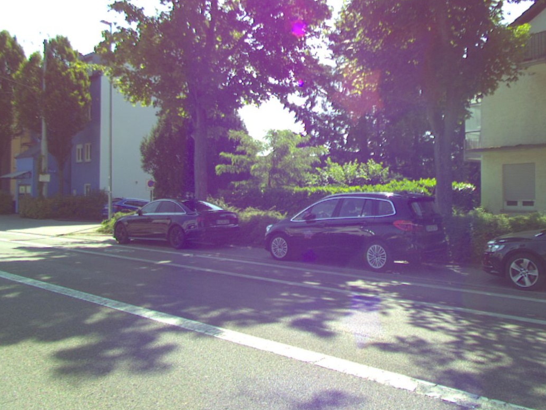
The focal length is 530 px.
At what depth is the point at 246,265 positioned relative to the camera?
39.4 ft

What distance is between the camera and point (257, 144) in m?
24.3

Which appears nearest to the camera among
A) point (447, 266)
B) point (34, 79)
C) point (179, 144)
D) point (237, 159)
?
point (447, 266)

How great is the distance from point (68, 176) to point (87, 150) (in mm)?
2801

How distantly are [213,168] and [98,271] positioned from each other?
15620 mm

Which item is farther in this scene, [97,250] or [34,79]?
[34,79]

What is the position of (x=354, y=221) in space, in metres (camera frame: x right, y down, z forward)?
(1.72, 0.33, 10.99)

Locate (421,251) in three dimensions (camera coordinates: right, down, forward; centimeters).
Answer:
(293, 89, 1023)

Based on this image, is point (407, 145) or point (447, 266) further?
point (407, 145)

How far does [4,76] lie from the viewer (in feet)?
129

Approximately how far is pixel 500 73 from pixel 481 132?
1108 cm

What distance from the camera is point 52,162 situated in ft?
122

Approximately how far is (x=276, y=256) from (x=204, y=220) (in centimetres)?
317

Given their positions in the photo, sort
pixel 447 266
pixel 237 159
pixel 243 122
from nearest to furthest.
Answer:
pixel 447 266 < pixel 237 159 < pixel 243 122

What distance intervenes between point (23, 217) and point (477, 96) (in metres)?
30.3

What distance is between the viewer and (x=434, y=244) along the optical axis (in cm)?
1067

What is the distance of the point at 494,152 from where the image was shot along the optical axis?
19.0 meters

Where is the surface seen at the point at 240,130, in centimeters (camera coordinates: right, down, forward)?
(-164, -371, 2695)

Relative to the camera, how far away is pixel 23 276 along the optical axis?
9462mm

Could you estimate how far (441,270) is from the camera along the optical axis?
1106 cm

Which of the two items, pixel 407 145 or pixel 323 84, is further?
pixel 323 84

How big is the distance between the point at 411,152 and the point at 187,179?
17072 millimetres

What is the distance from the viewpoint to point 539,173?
18.4 metres
